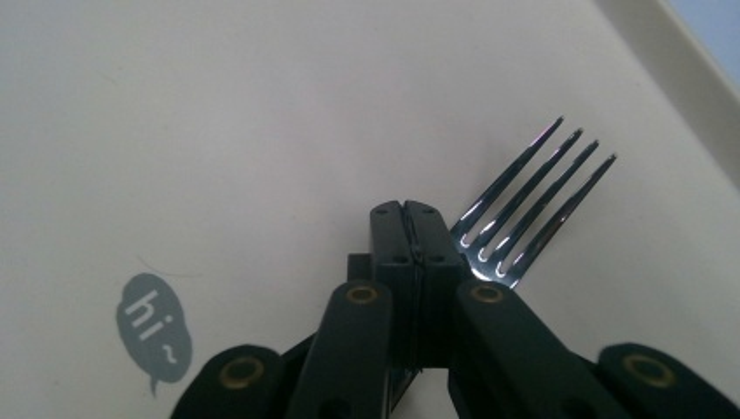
- estimated depth of the fork at [536, 206]: 4.6 in
- the surface at [466, 98] z-depth: 5.0 in
- sensor-to-surface at [28, 144] distance: 4.9 in
- depth at the surface at [199, 271]: 4.5 in
- estimated depth of the surface at [664, 102]: 4.9 in
